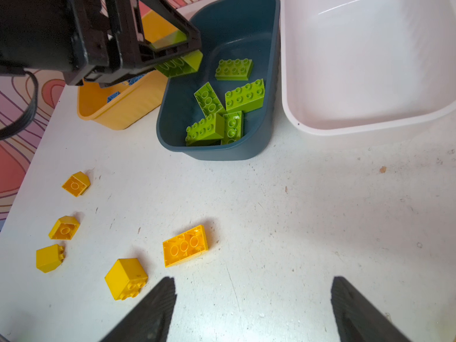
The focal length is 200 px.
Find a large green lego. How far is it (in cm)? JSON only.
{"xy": [245, 99], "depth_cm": 29.3}
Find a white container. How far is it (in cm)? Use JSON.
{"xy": [382, 61], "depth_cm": 25.5}
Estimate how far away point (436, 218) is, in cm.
19.1
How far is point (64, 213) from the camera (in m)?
0.407
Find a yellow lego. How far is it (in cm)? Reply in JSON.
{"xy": [125, 277], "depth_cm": 26.5}
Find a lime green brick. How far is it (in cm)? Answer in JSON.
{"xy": [206, 131], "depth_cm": 28.8}
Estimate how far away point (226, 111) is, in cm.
30.7
